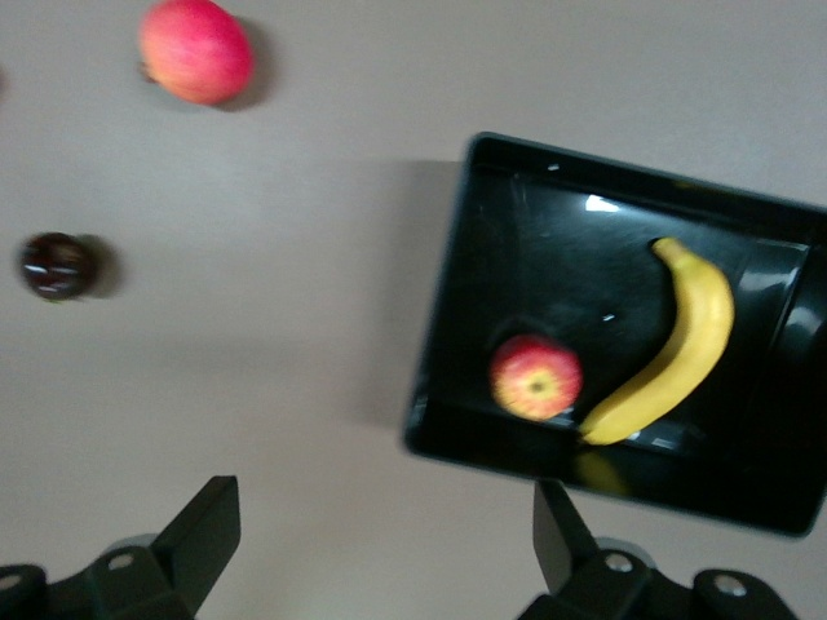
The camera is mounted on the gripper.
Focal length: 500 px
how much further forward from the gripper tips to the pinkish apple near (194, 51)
approximately 22.2 cm
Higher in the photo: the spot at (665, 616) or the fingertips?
the fingertips
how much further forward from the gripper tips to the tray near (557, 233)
approximately 28.9 cm
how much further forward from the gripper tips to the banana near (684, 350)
approximately 25.5 cm
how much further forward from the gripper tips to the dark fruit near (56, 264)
approximately 26.8 cm
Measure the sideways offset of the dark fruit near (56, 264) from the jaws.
29.9 cm left
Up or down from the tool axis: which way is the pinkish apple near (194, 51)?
up
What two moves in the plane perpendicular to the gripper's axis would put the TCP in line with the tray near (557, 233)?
13.3 cm right, 11.0 cm up
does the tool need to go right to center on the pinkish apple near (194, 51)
no
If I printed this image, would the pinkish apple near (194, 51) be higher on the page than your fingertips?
yes
